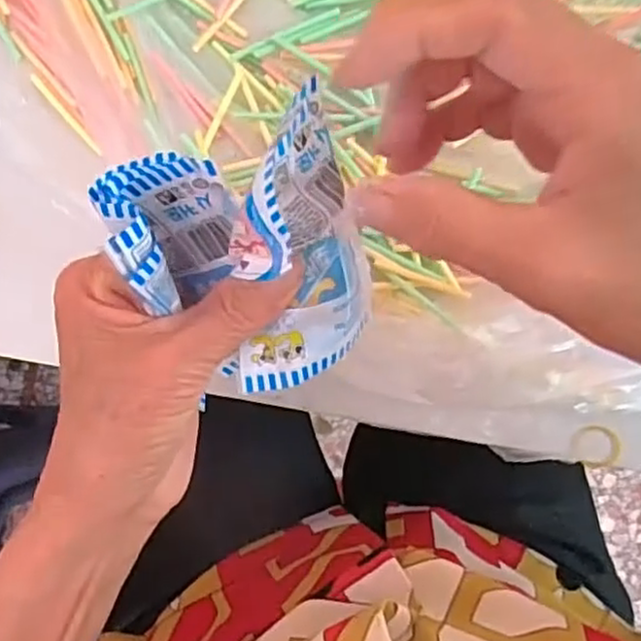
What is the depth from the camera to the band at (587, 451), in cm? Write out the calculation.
Edge pixels: (570, 446), (621, 446)
True size across the line of sight ≈ 2.5 cm
Apparent size = 621 − 570 = 51 px
Focal length ≈ 700 px
Distance from the camera = focal length × true size / apparent size = 700 × 2.5 / 51 = 34.3 cm
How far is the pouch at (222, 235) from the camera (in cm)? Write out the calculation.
Edge pixels: (163, 152), (273, 392)
True size across the line of sight ≈ 8.7 cm
Apparent size = √((273 − 163)² + (392 − 152)²) = 264 px
Distance from the camera = focal length × true size / apparent size = 700 × 8.7 / 264 = 23.1 cm
